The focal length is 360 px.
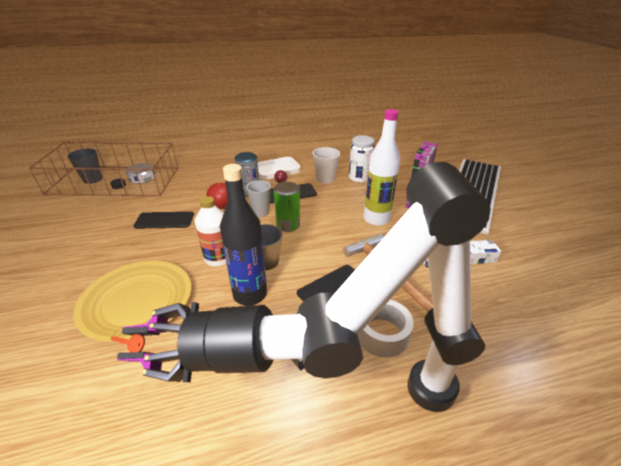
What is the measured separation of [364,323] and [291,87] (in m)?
1.938

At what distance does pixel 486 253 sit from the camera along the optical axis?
33.64 inches

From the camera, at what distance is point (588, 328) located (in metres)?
0.715

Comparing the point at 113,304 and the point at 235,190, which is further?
the point at 113,304

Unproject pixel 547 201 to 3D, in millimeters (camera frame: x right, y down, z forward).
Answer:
(737, -98, 1108)

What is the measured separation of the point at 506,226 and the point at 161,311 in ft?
3.043

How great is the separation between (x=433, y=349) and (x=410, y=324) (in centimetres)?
13.2

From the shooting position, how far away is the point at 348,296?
36.6cm

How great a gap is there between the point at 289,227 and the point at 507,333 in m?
0.560

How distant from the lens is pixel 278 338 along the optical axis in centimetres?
37.6

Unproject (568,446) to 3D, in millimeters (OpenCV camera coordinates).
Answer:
(396, 328, 535)

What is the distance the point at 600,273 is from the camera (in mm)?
846

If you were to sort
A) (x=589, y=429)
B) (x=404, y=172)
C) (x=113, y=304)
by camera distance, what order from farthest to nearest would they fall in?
(x=404, y=172)
(x=113, y=304)
(x=589, y=429)

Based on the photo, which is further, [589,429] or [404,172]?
[404,172]

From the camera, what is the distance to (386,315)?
72.4cm

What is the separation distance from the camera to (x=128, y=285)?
0.807 metres

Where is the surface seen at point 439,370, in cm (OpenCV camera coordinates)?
(19.6, 21.0, 53.9)

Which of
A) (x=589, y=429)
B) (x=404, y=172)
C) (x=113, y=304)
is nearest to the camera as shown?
(x=589, y=429)

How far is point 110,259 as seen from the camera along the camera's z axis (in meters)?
0.884

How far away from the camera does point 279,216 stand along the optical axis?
0.947m

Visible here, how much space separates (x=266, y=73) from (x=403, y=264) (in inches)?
88.70

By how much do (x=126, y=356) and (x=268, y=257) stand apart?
0.427m
